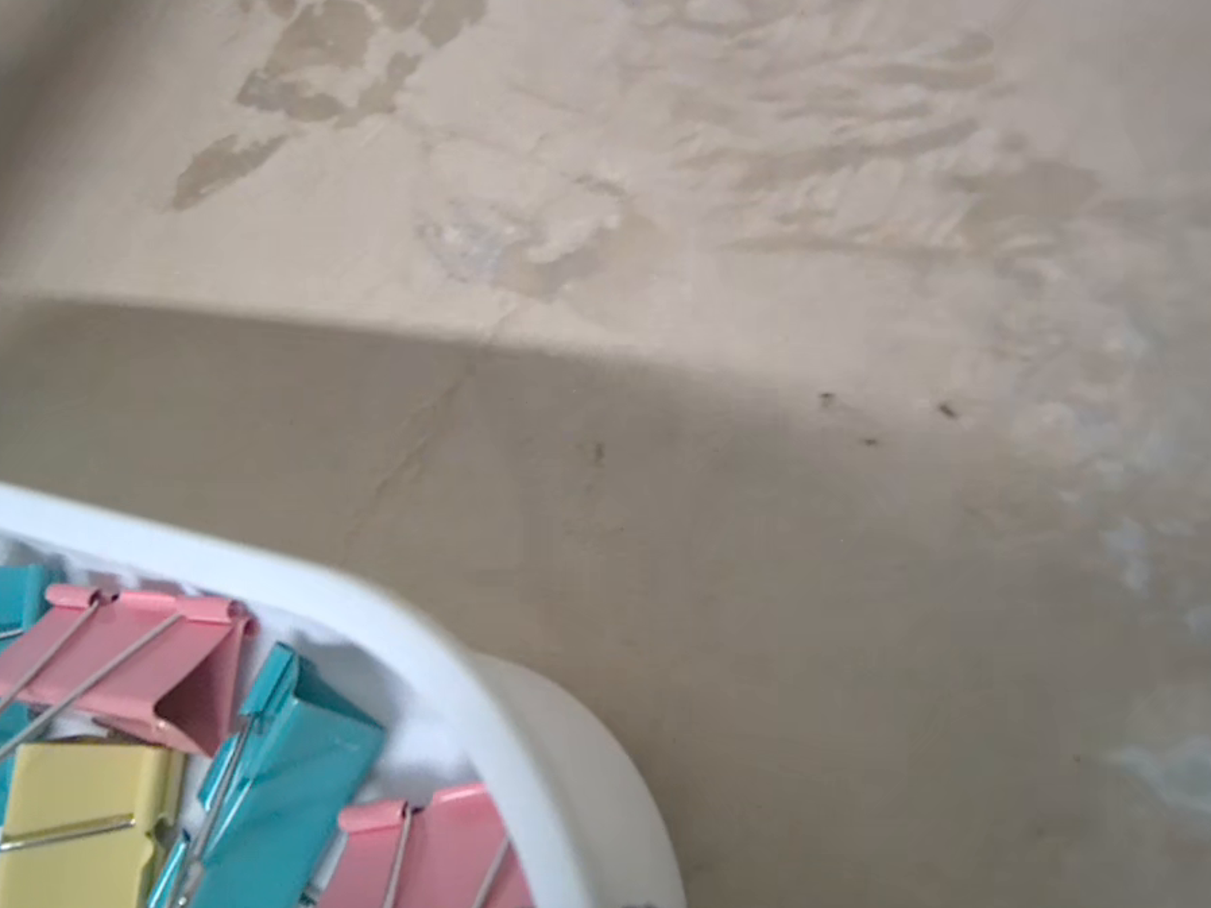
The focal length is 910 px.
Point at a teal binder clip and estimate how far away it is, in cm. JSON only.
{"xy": [296, 762], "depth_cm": 14.8}
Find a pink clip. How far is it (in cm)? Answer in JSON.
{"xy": [169, 695], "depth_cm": 15.8}
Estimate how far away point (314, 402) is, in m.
0.196
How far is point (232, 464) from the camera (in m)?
0.201
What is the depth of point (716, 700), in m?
0.152
